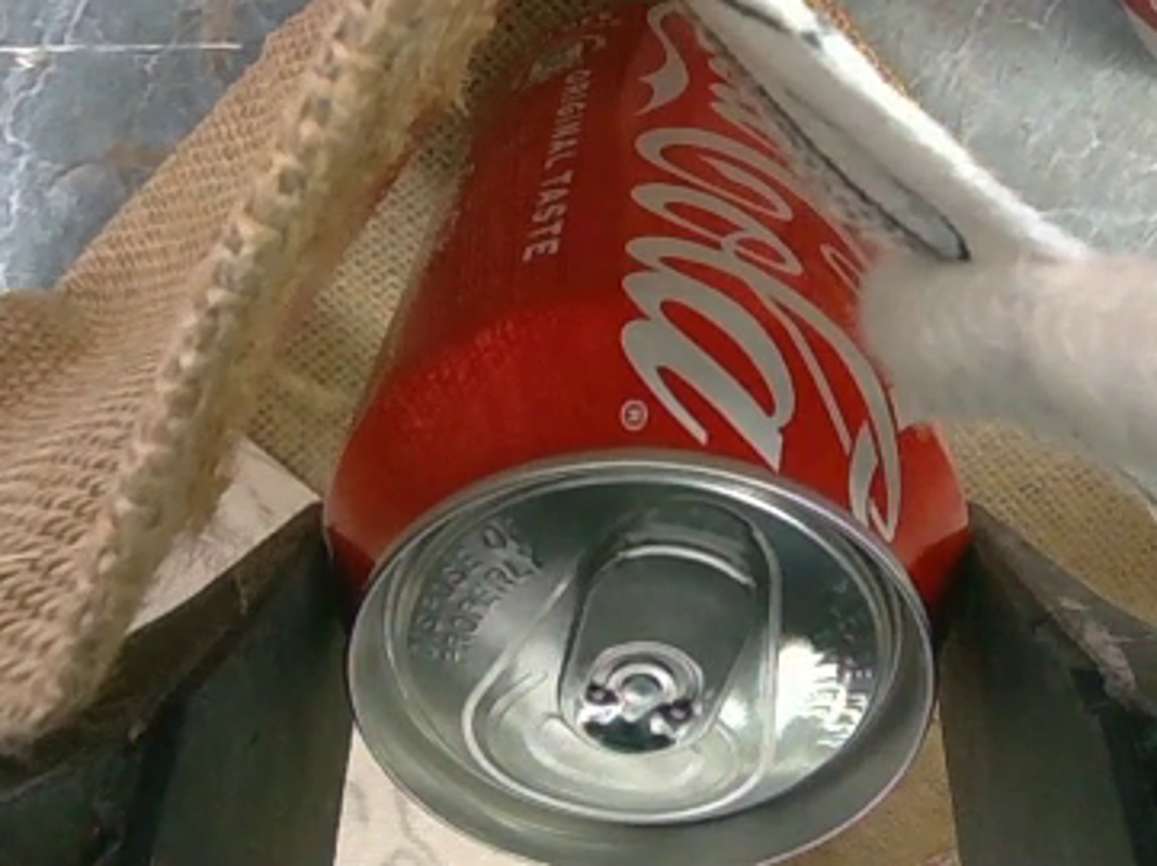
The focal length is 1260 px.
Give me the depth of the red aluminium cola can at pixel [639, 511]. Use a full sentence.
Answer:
Along the camera's viewing axis, the red aluminium cola can at pixel [639, 511] is 108 millimeters out.
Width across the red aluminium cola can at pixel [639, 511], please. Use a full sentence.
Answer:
The real-world width of the red aluminium cola can at pixel [639, 511] is close to 58 millimeters.
